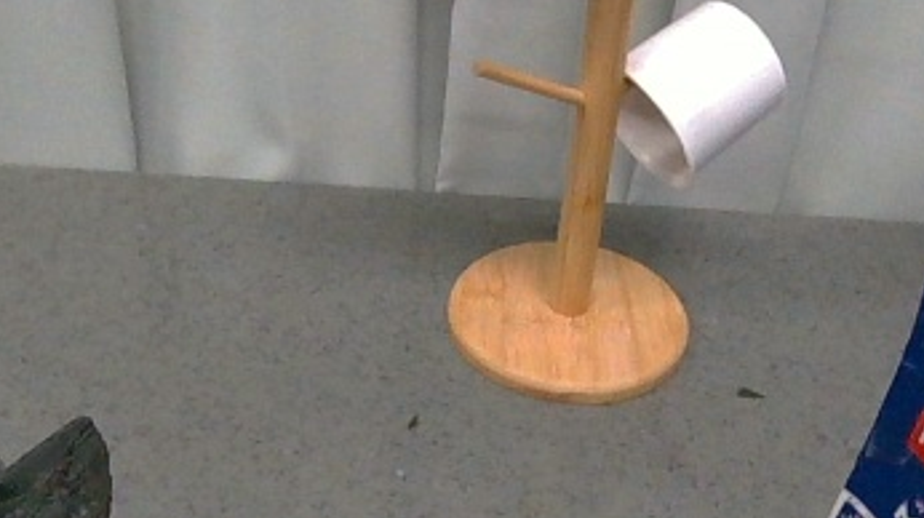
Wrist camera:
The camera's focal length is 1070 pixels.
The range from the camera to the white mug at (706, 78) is 49.8 centimeters.
